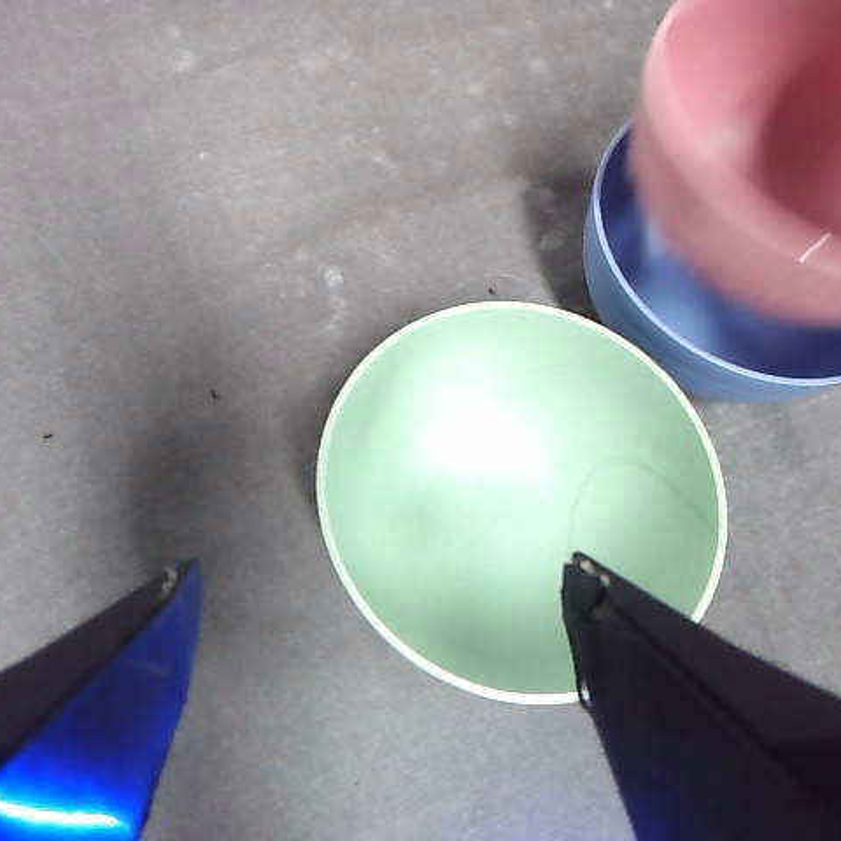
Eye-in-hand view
What's the sideways direction that gets the gripper in line with the red bowl at (775, 149)? right
Getting the green bowl at (521, 500) to the red bowl at (775, 149) means moving it which way on screen, right or left? right
Considering only up and down in the image, which one takes the gripper away from the red bowl at (775, 149)? down
If the robot picked up the red bowl at (775, 149), which way would it have to carry it in the image to reach the green bowl at (521, 500), down or up? down
